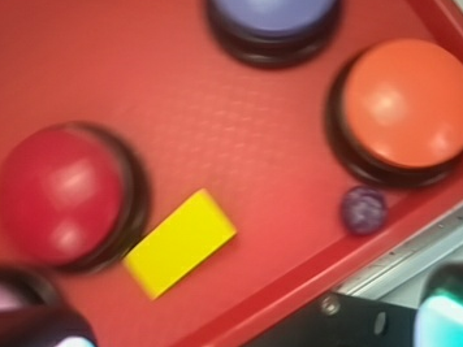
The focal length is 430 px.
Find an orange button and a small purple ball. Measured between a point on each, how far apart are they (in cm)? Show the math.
Orange button: pixel (410, 95), depth ≈ 22.4 cm
Small purple ball: pixel (364, 208), depth ≈ 23.0 cm
Gap in the image plane ≈ 6.4 cm
Depth gap = 23.0 - 22.4 = 0.6 cm
Total distance = sqrt(gap in the image plane^2 + depth gap^2) = sqrt(6.4^2 + 0.6^2) = 6.4 cm
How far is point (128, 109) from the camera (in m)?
0.265
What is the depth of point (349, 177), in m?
0.256
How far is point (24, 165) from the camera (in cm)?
22.7
